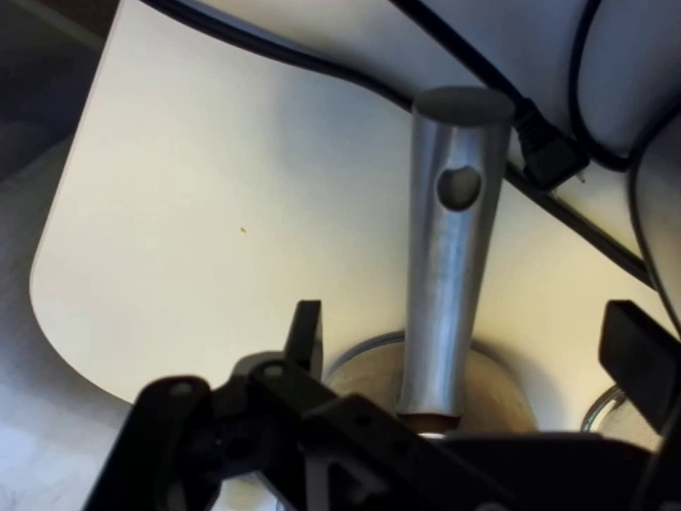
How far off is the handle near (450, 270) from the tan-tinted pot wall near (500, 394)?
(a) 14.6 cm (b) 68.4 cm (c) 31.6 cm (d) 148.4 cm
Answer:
(a) 14.6 cm
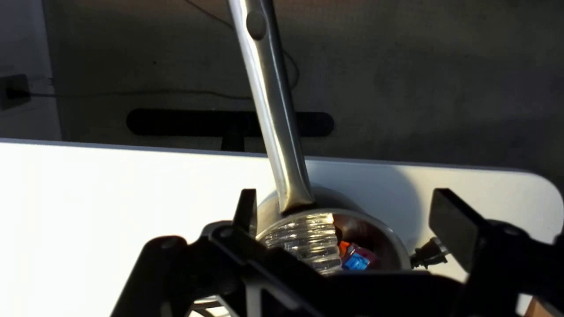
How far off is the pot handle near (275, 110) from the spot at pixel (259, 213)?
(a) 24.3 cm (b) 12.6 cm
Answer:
(b) 12.6 cm
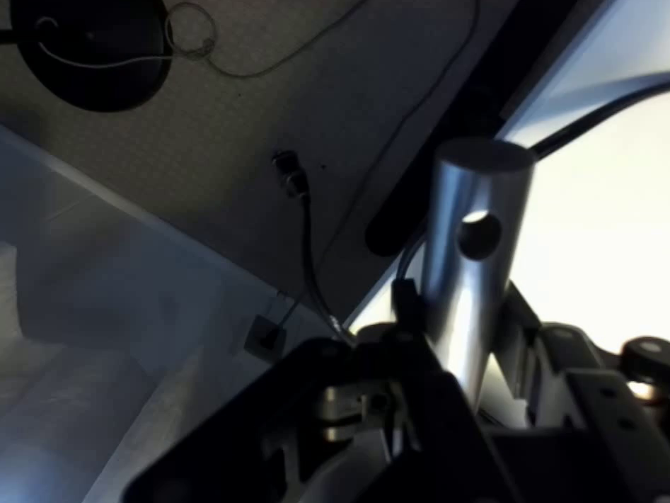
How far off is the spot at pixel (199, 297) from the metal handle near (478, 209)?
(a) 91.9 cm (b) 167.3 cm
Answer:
(a) 91.9 cm
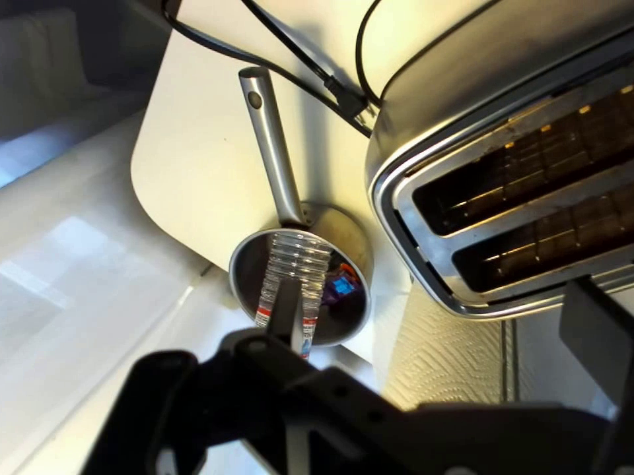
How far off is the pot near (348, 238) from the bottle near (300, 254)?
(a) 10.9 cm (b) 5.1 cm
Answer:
(b) 5.1 cm
